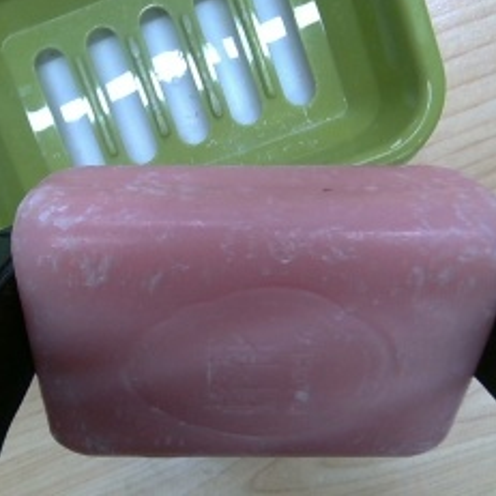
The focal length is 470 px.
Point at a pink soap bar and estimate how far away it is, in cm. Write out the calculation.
Position in the image: (263, 301)
Endpoints: (26, 311), (494, 311)
Span in pixels = 494 - 26 = 468 px
Actual span ≈ 7.4 cm
Distance = focal length * actual span / span in pixels = 470 * 7.4 / 468 = 7.4 cm
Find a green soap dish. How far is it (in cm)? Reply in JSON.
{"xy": [76, 71], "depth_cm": 14.4}
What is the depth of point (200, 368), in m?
0.075
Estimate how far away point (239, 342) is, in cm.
7.3
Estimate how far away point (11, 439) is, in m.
0.170
